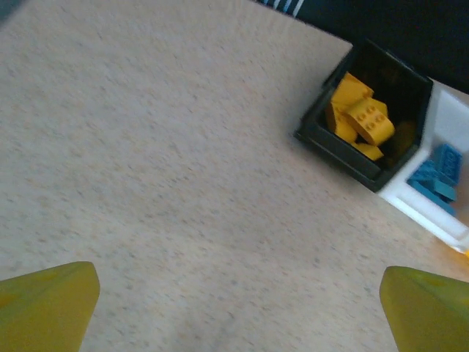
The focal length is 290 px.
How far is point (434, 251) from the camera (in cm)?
35.5
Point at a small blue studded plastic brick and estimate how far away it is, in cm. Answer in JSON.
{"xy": [447, 158], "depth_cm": 40.4}
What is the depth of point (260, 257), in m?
0.283
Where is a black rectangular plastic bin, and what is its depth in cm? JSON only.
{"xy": [404, 89], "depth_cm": 39.5}
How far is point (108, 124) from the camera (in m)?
0.297
